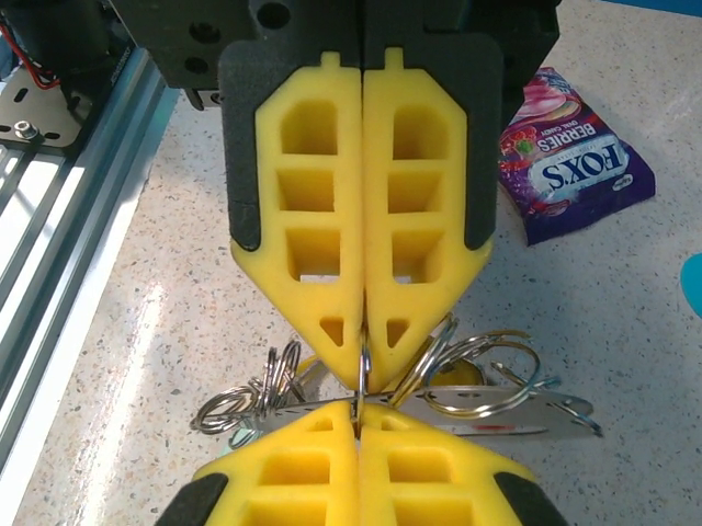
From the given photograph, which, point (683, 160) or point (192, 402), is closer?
point (192, 402)

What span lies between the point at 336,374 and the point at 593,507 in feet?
0.832

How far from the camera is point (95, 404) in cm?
24.6

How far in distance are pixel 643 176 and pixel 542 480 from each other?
262mm

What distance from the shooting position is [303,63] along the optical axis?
0.257 ft

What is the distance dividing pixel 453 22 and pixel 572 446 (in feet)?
0.897

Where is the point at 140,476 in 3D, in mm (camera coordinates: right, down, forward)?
(-116, 114, 232)

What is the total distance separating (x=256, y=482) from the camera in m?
0.062

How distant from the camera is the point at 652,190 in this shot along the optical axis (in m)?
0.362

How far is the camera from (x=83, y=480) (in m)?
0.228

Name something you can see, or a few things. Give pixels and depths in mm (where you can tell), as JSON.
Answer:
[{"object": "speckled table", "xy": [133, 363], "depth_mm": 259}, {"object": "keyring", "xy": [361, 384]}]

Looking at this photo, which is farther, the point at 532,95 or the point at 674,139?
the point at 674,139

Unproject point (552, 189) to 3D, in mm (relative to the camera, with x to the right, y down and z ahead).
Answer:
(153, -60, 327)

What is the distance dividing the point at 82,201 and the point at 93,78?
11.2cm

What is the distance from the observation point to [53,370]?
0.255 meters

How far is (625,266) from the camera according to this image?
33.5 centimetres

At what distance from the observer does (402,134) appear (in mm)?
85

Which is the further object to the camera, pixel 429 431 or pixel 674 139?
pixel 674 139
